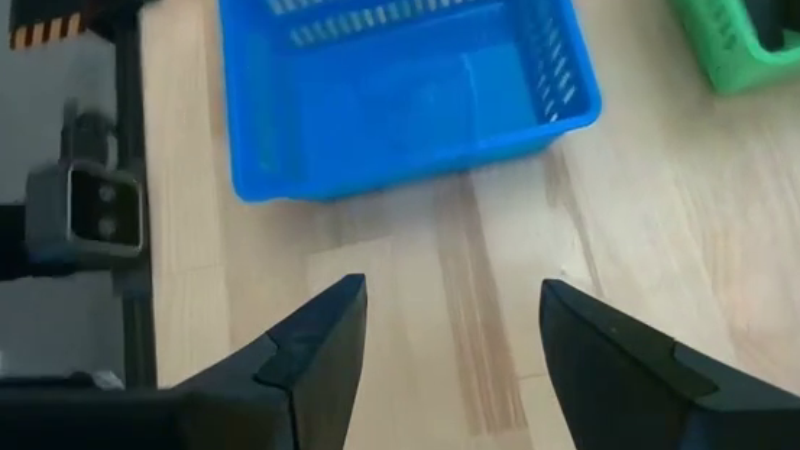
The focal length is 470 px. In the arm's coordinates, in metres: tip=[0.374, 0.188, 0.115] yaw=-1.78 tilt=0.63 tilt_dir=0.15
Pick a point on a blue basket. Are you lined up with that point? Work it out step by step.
Blue basket: pixel (408, 74)
Spot straight below the gripper: (496, 307)
Gap right in the picture ≈ -0.042 m
Gap up in the picture ≈ 0.124 m
Picture right, in the arm's axes = (cos(yaw), sin(yaw)) = (cos(-1.78), sin(-1.78)) = (-0.208, -0.978)
Picture up, in the arm's axes = (-sin(yaw), cos(yaw)) = (0.978, -0.208)
Move = gap right · picture right + gap up · picture up = -0.042 · (-0.208, -0.978) + 0.124 · (0.978, -0.208) = (0.130, 0.015) m
Goal = tip + move = (0.374, 0.188) + (0.130, 0.015) = (0.504, 0.203) m
Distance to move = √(0.130² + 0.015²) = 0.131 m
Lined up (within 0.02 m)? 0.131 ≥ 0.02, so no
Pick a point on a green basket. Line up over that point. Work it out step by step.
Green basket: pixel (744, 67)
Spot straight below the gripper: (496, 307)
Gap right in the picture ≈ 0.103 m
Gap up in the picture ≈ 0.091 m
Picture right, in the arm's axes = (cos(yaw), sin(yaw)) = (cos(-1.78), sin(-1.78)) = (-0.208, -0.978)
Picture up, in the arm's axes = (-sin(yaw), cos(yaw)) = (0.978, -0.208)
Move = gap right · picture right + gap up · picture up = 0.103 · (-0.208, -0.978) + 0.091 · (0.978, -0.208) = (0.068, -0.120) m
Goal = tip + move = (0.374, 0.188) + (0.068, -0.120) = (0.442, 0.068) m
Distance to move = √(0.068² + (-0.120)²) = 0.138 m
Lined up to begin with (within 0.02 m)? 0.138 ≥ 0.02, so no
